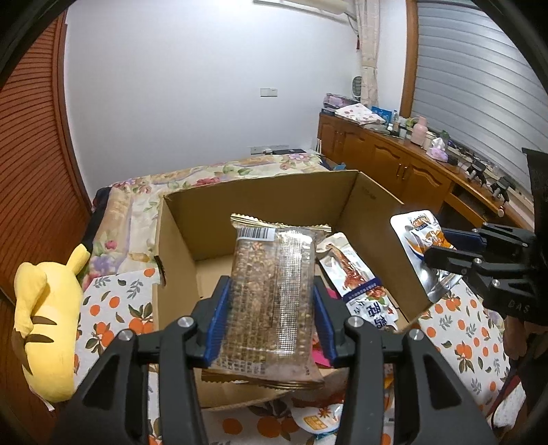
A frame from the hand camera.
The camera is separated from the spot at pixel (329, 287) by 0.289 m.
The distance from the camera to the spot at pixel (198, 351) is 0.065 m.
Measured in 3D, the distance from the spot at pixel (113, 242) to the spot at pixel (313, 398) is 0.764 m.
A string stretched from the spot at pixel (335, 223) to the spot at pixel (272, 163) would measure 1.040 m.
